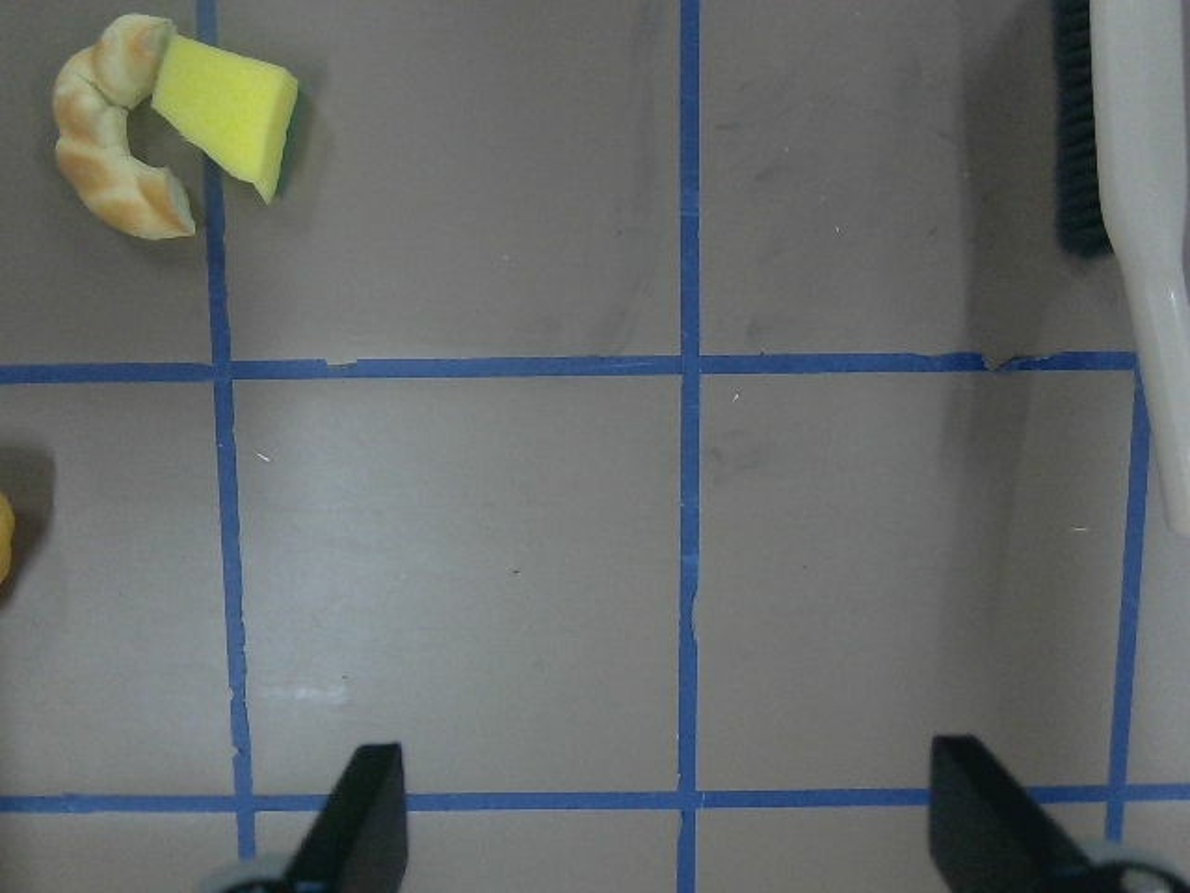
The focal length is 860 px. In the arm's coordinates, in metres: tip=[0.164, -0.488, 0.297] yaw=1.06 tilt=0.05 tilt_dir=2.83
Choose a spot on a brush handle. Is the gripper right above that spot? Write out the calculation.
Brush handle: pixel (1135, 32)
Going straight down, the gripper lands at: (629, 528)
Offset right in the picture ≈ 0.226 m
Offset up in the picture ≈ 0.229 m
Picture right, in the arm's axes = (cos(yaw), sin(yaw)) = (cos(1.06), sin(1.06)) = (0.489, 0.872)
Picture up, in the arm's axes = (-sin(yaw), cos(yaw)) = (-0.872, 0.489)
Move = offset right × picture right + offset up × picture up = 0.226 × (0.489, 0.872) + 0.229 × (-0.872, 0.489) = (-0.089, 0.309) m
New position = tip + move = (0.164, -0.488) + (-0.089, 0.309) = (0.075, -0.179) m
Length of the move = √((-0.089)² + 0.309²) = 0.322 m
Lined up (within 0.02 m)? 0.322 ≥ 0.02, so no
